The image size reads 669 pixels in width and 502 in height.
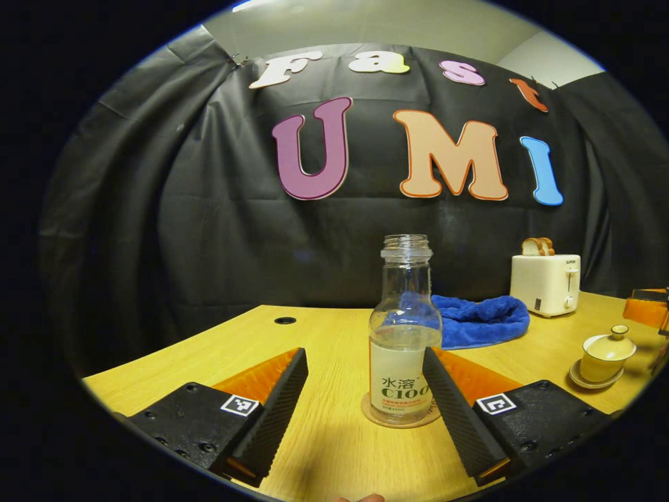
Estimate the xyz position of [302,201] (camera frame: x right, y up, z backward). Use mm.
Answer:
(-86, 149, -574)

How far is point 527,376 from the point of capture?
5.62 inches

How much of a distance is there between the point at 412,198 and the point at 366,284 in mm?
280

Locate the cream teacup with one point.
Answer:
(605, 352)

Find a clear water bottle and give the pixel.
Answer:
(405, 335)

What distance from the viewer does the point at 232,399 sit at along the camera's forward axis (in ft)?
0.223

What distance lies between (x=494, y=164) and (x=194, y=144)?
99.8 centimetres

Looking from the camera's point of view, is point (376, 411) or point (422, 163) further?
point (422, 163)

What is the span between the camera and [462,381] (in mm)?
81

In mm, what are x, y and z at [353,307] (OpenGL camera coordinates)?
(49, -174, -581)

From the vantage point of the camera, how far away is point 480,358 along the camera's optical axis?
0.731 feet

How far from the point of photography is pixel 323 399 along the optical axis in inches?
7.68

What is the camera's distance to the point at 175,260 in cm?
59.5

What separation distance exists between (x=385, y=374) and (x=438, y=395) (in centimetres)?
5.1

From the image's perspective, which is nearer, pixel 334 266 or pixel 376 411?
pixel 376 411

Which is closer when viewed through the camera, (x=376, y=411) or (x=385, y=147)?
(x=376, y=411)

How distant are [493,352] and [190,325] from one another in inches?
31.73

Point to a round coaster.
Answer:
(400, 418)

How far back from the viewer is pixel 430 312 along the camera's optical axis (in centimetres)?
13.7

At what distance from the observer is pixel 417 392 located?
127 millimetres
